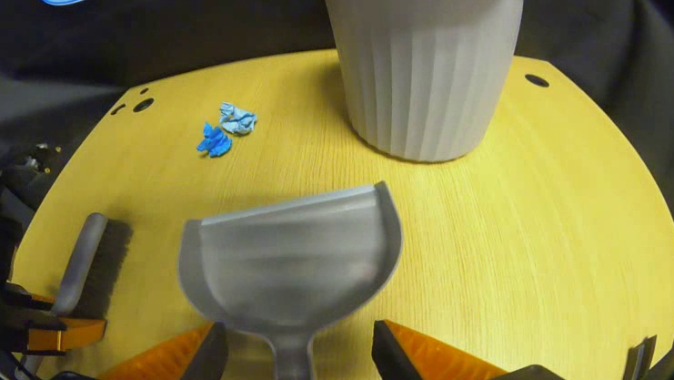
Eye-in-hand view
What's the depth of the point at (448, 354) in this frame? Roughly 0.099 meters.
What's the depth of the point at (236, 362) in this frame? Roughly 0.176 meters.
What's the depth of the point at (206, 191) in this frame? Roughly 0.302 meters.
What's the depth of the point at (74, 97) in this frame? Roughly 0.475 meters.
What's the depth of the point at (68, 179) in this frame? Roughly 0.365 meters.
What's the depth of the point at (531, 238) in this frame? Roughly 0.224 meters.
